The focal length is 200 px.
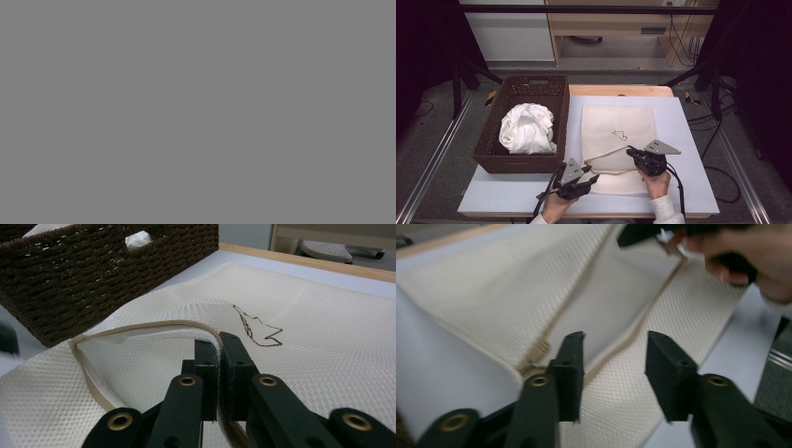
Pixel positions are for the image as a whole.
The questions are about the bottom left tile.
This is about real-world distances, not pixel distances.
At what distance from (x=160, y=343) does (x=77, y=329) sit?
0.119m

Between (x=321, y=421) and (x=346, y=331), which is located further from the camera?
(x=346, y=331)

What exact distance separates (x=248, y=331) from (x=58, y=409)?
20.1cm

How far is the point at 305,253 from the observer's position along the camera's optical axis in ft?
4.976

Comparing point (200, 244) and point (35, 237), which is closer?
point (35, 237)

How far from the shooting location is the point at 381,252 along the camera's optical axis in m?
1.436

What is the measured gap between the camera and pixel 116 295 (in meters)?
0.288

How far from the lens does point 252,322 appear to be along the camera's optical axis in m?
0.247

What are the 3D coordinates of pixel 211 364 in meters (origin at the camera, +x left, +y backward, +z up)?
(-0.006, -0.081, -0.011)

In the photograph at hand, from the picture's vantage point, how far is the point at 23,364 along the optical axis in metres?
0.188

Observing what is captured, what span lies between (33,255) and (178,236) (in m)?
0.205

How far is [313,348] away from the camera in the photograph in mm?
209

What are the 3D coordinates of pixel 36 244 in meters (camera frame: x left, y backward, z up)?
(0.162, -0.203, 0.094)

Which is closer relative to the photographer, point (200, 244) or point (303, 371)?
point (303, 371)

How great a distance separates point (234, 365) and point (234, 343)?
20 millimetres

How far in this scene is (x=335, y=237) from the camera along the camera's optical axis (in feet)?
3.513

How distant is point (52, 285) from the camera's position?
0.225m
